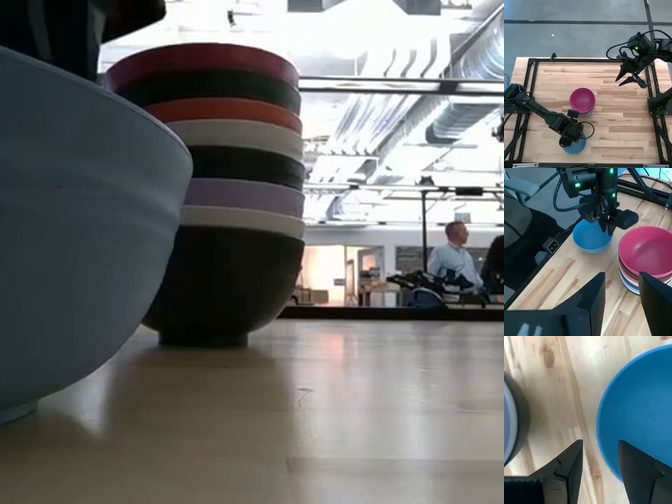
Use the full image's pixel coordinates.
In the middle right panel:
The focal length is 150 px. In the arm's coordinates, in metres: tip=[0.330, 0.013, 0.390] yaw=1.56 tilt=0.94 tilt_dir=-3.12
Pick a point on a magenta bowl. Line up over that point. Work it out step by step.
Magenta bowl: pixel (650, 251)
Where the gripper would land: (618, 333)
Gap right in the picture ≈ 0.091 m
Gap up in the picture ≈ 0.182 m
Picture right, in the arm's axes = (cos(yaw), sin(yaw)) = (cos(1.56), sin(1.56)) = (0.011, 1.000)
Picture up, in the arm's axes = (-sin(yaw), cos(yaw)) = (-1.000, 0.011)
Move = gap right × picture right + gap up × picture up = 0.091 × (0.011, 1.000) + 0.182 × (-1.000, 0.011) = (-0.181, 0.093) m
New position = tip + move = (0.330, 0.013) + (-0.181, 0.093) = (0.149, 0.106) m
Length of the move = √((-0.181)² + 0.093²) = 0.203 m
Lined up already (within 0.02 m)? 0.203 ≥ 0.02, so no
